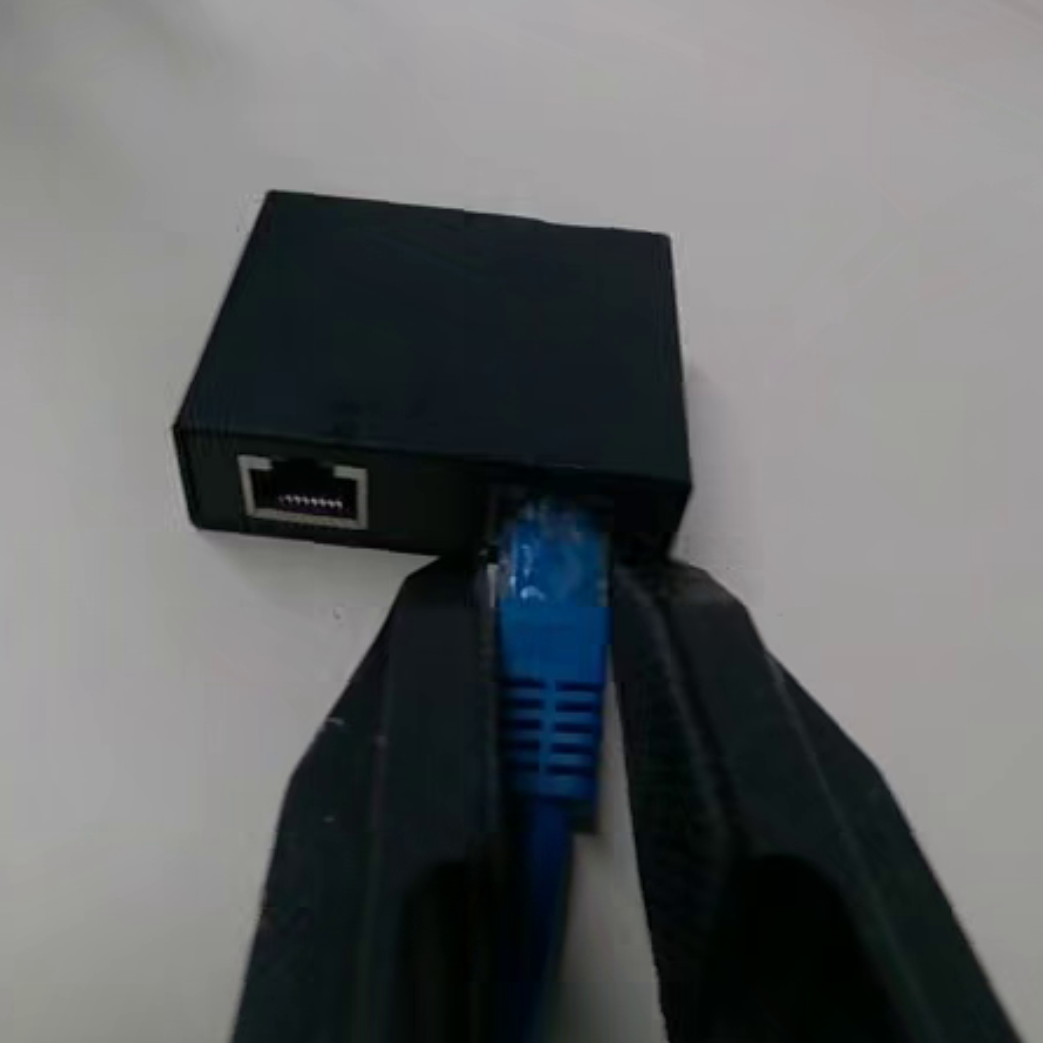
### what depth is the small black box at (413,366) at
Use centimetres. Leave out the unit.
10.6

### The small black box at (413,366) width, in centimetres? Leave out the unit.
5.5

